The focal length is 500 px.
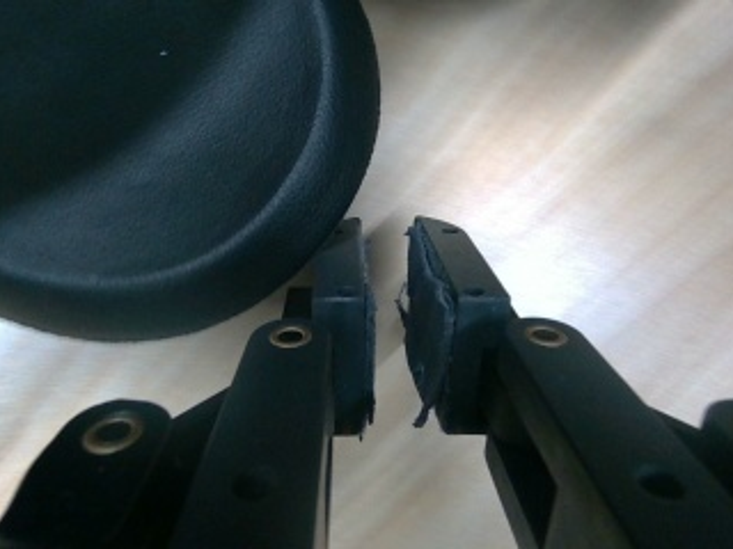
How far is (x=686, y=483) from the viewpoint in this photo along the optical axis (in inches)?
1.95

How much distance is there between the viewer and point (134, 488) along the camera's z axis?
51 millimetres

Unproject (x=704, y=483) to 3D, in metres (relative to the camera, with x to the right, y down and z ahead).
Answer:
(0.033, 0.021, 0.050)

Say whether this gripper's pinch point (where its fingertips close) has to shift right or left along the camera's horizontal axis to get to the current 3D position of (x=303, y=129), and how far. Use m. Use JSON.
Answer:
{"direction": "left", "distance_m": 0.017}

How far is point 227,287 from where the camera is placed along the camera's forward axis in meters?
0.083

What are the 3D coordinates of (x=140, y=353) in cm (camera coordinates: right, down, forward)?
(-5.2, 1.8, 11.2)

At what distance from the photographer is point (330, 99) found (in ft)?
0.265

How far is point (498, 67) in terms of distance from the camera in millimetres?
119

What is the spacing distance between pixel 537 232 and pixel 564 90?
0.035m

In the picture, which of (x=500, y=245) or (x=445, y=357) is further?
(x=500, y=245)

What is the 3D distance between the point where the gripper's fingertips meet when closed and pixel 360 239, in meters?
0.022

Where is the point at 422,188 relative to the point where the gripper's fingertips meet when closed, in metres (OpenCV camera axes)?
(0.006, -0.022, 0.005)

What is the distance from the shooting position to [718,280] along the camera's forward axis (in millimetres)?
121

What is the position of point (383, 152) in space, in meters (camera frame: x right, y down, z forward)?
(0.004, -0.029, 0.117)

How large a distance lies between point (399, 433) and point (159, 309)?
0.062 m

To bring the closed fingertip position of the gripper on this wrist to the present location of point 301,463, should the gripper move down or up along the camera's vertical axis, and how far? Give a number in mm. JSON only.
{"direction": "down", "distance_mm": 18}

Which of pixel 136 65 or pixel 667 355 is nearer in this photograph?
pixel 136 65

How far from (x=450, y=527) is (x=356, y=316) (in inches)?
2.69

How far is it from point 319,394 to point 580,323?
79 millimetres

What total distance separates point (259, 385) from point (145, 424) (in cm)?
1.4

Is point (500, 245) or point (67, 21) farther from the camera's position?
point (500, 245)

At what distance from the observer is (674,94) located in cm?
12.1

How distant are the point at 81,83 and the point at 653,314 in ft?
0.434

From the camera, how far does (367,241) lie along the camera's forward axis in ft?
0.381

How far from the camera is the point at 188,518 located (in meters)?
0.046
